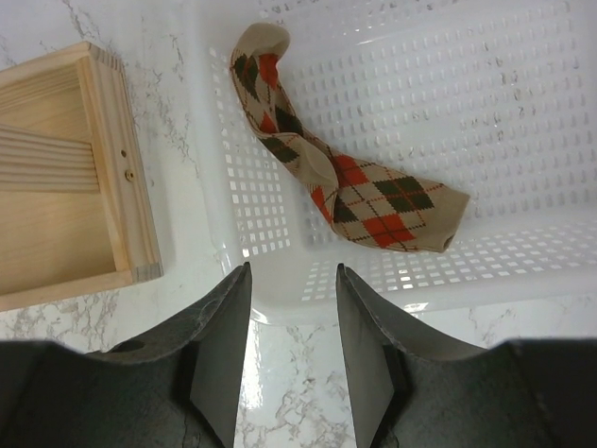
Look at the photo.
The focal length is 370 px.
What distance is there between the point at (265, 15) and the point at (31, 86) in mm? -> Approximately 260 mm.
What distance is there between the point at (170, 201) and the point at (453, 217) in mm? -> Approximately 279 mm.
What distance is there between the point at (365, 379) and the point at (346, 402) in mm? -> Approximately 298 mm.
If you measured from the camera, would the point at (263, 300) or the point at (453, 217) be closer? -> The nearer one is the point at (263, 300).
